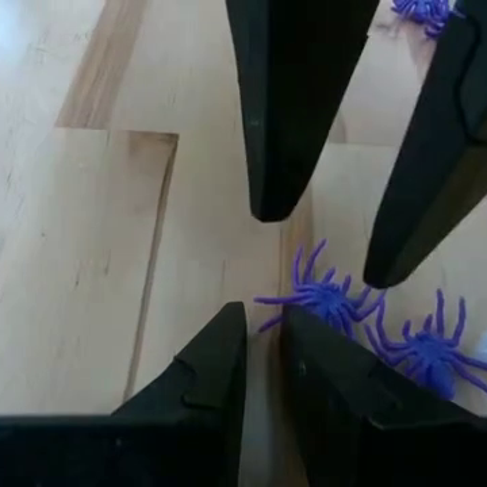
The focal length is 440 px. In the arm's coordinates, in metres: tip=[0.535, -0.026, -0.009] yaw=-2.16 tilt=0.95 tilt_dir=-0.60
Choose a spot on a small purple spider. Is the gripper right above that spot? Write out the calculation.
Small purple spider: at (330, 298)
Where the gripper would land: (264, 327)
Offset right in the image ≈ 0.018 m
Offset up in the image ≈ 0.007 m
Image right, in the arm's axes = (cos(yaw), sin(yaw)) = (cos(-2.16), sin(-2.16)) = (-0.556, -0.831)
Image up, in the arm's axes = (-sin(yaw), cos(yaw)) = (0.831, -0.556)
Move = offset right × image right + offset up × image up = 0.018 × (-0.556, -0.831) + 0.007 × (0.831, -0.556) = (-0.004, -0.019) m
Goal = tip + move = (0.535, -0.026) + (-0.004, -0.019) = (0.531, -0.045) m
Distance to move = √((-0.004)² + (-0.019)²) = 0.019 m
Lined up (within 0.02 m)? 0.019 < 0.02, so yes
